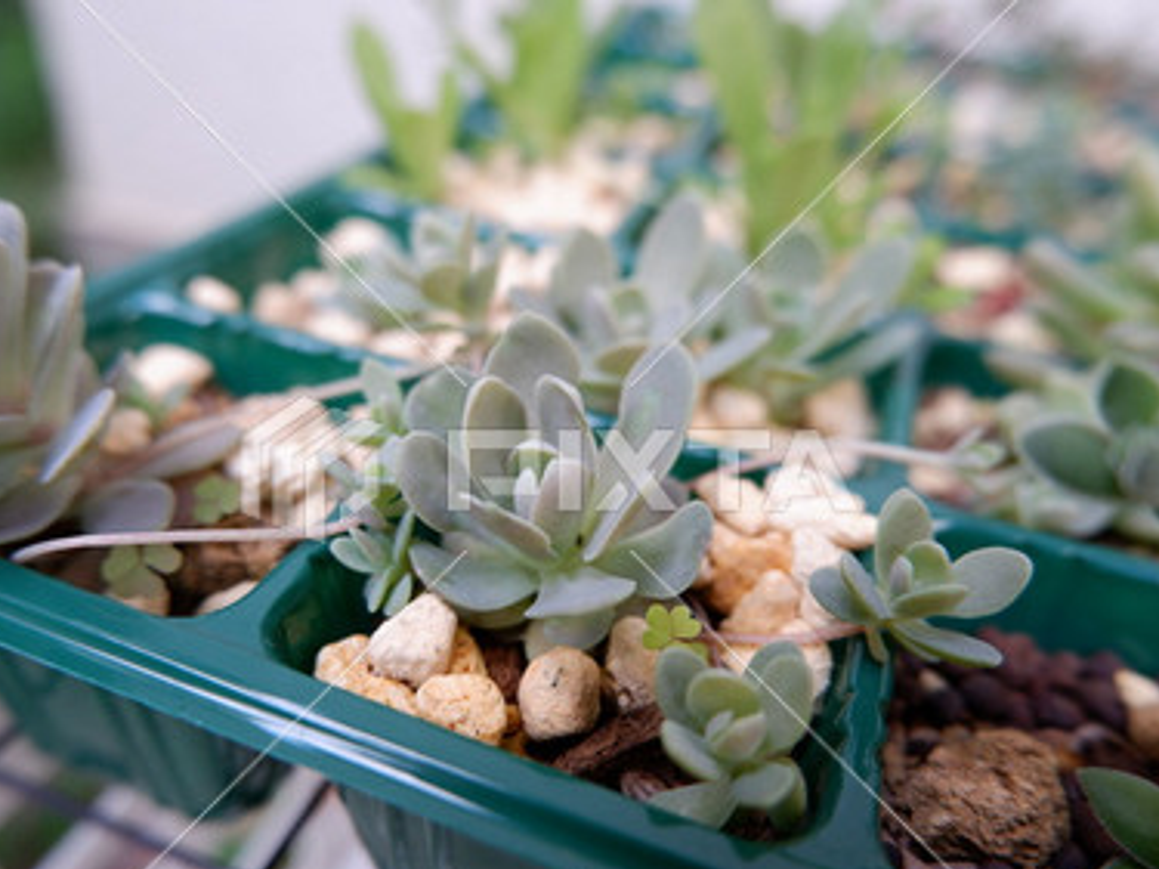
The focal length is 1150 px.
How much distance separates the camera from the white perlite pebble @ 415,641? It's about 5.7in away.
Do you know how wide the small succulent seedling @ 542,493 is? 1.7in wide.
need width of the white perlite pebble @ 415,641 That'd be about 0.5in.
